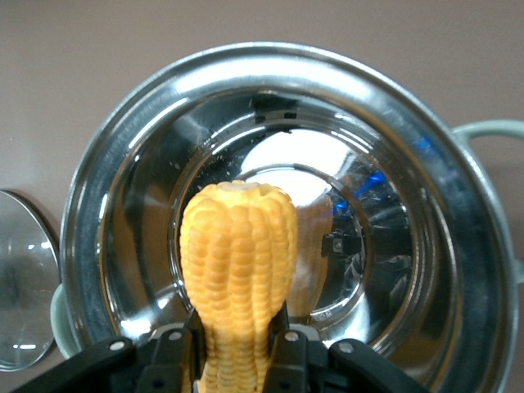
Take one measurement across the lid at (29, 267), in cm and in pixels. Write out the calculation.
Real size: about 20.4 cm
Endpoints: (29, 204), (29, 365)
Size in the image = 365 - 204 = 161 px
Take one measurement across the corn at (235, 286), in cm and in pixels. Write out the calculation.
Real size: about 4.2 cm
Endpoints: (186, 286), (290, 286)
Size in the image = 290 - 186 = 104 px
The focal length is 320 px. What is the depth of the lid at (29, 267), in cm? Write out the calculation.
Depth = focal length * real size / size in the image = 320 * 20.4 / 161 = 40.5 cm
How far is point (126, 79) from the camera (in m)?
0.340
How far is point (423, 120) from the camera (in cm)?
13.0
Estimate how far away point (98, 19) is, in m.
0.349
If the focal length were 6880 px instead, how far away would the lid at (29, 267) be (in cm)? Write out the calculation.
Depth = focal length * real size / size in the image = 6880 * 20.4 / 161 = 871.8 cm
